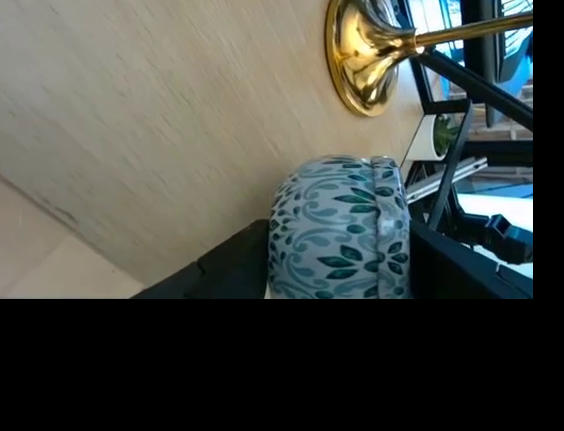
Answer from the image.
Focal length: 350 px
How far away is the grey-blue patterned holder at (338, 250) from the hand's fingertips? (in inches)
1.0 inches
